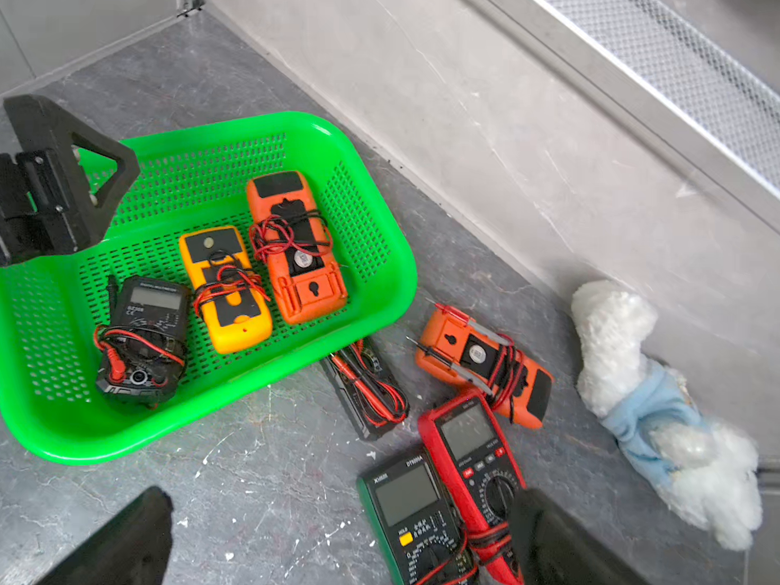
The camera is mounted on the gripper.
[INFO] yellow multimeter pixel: [225, 289]
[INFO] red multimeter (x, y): [469, 449]
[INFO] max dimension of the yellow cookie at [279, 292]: not in frame
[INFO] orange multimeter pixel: [294, 245]
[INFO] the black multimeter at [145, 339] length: 4.6 in
